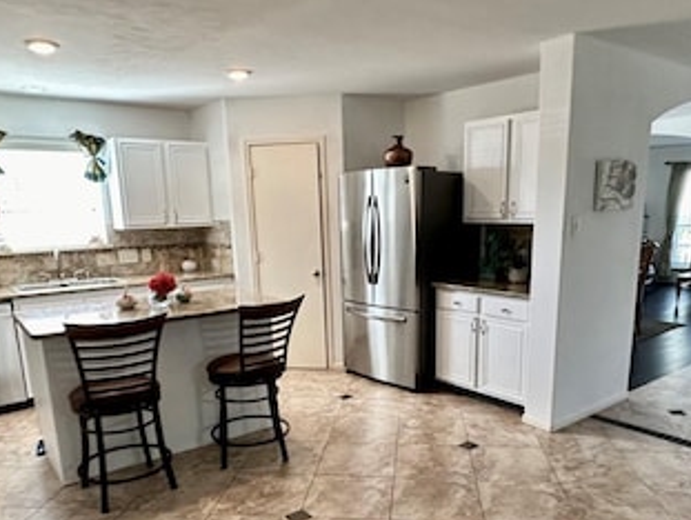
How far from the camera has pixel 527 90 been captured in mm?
4482

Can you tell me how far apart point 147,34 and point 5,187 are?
2.59 m

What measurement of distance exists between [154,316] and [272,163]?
2.60 m

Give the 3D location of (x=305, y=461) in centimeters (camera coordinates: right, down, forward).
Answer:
(-24, 128, 328)

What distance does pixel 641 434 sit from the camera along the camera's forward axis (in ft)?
11.4

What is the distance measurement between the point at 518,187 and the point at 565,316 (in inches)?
42.5

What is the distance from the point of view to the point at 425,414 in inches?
158

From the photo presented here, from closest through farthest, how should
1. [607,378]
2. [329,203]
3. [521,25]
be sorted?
[521,25] < [607,378] < [329,203]

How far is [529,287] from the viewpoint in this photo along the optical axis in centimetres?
393

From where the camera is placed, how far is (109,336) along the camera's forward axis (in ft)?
8.85

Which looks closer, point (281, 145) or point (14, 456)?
point (14, 456)

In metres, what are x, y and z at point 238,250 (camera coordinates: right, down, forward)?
(-1.01, -0.05, 5.35)

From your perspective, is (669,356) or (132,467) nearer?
(132,467)

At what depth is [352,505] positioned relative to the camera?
2.74m

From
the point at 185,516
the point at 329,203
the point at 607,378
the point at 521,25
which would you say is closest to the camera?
the point at 185,516

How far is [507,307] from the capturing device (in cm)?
394

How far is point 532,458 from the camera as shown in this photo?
320 centimetres

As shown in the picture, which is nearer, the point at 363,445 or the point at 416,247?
the point at 363,445

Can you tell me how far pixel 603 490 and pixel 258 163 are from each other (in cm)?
393

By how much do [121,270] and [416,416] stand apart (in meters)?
3.32

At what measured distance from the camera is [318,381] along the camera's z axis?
16.1ft

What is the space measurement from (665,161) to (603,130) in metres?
7.44

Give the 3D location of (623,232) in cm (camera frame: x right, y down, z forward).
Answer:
(200, -17, 393)
